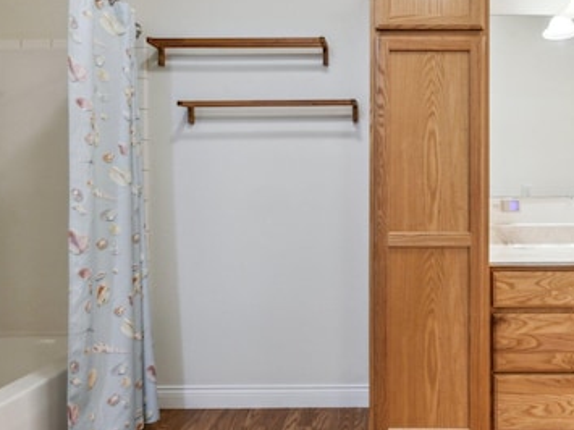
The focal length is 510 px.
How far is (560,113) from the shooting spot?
2307 mm

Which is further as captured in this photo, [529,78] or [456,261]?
[529,78]

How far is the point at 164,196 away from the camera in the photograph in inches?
106

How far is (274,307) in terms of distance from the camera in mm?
2630

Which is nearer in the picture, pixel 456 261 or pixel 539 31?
pixel 456 261

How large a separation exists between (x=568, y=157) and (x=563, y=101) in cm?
28

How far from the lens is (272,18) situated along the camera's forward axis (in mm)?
2543

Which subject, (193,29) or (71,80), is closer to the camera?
(71,80)

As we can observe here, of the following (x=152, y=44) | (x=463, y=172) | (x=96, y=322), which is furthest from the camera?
(x=152, y=44)

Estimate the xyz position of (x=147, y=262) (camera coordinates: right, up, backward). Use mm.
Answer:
(-633, -221, -2584)

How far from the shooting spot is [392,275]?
6.25ft

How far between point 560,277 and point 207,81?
1.87m

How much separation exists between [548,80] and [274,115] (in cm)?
137

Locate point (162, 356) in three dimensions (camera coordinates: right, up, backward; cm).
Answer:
(-60, -70, -274)

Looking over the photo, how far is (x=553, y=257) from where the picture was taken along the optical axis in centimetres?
195

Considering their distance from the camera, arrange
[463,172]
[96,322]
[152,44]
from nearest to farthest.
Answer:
[463,172], [96,322], [152,44]

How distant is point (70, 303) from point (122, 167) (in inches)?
22.4

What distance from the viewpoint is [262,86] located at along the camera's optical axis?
2566 millimetres

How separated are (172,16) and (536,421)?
2.47 metres

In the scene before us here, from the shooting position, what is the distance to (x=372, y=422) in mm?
1963

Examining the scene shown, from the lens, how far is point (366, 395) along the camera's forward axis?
2554mm

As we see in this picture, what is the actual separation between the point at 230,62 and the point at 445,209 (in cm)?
135

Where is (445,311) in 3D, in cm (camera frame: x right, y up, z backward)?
(61, -37, -188)
